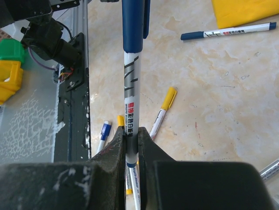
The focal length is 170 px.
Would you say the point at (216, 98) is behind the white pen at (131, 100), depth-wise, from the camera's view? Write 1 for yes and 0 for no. 1
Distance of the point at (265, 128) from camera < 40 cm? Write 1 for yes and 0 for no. 1
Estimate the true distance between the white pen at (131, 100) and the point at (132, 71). about 20 mm
